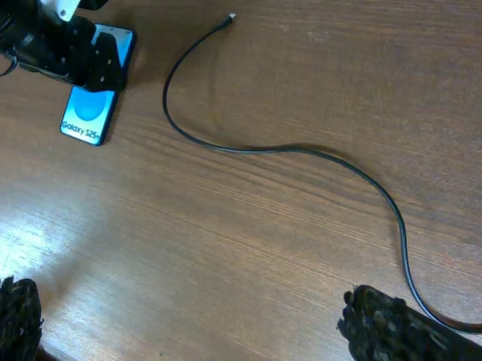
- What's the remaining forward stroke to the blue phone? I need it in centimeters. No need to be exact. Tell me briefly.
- The blue phone is 36 centimetres ahead.
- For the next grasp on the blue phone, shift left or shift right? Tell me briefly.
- Left, that's it.
